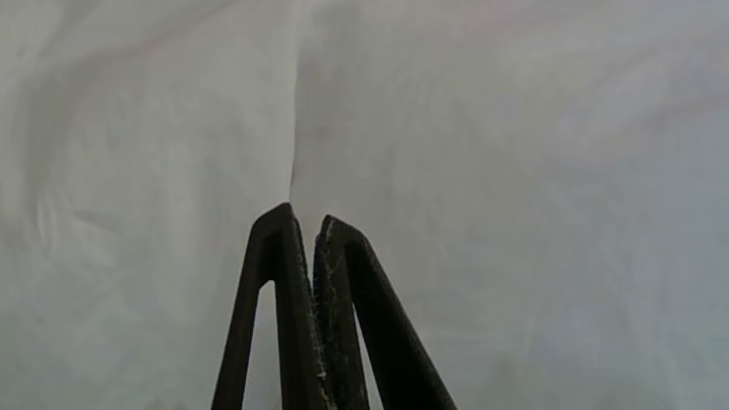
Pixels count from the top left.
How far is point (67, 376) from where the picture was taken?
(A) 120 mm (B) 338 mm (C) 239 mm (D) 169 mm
(C)
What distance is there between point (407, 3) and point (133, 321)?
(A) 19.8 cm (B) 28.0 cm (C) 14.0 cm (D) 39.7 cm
(A)
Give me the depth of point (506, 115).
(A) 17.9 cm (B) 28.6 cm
(B)
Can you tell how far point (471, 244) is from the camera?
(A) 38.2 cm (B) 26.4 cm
(B)
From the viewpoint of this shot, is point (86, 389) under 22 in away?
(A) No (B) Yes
(B)
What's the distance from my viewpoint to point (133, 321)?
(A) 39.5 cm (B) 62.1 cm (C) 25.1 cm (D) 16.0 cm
(C)
